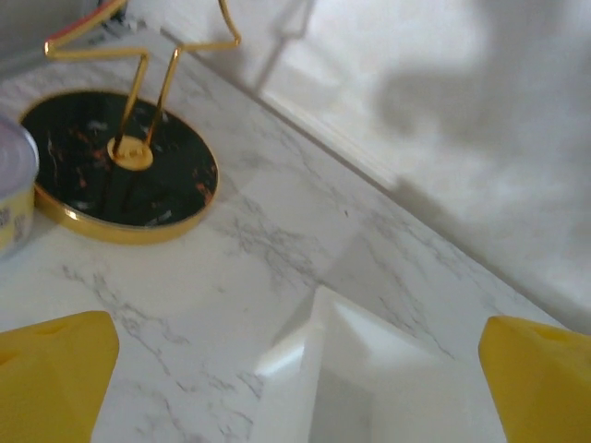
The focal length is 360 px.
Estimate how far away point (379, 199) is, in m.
0.506
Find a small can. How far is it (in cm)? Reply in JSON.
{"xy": [15, 194], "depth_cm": 19.1}
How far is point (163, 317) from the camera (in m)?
0.254
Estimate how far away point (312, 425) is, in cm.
26.3
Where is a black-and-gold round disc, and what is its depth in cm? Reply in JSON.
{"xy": [121, 171], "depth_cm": 28.3}
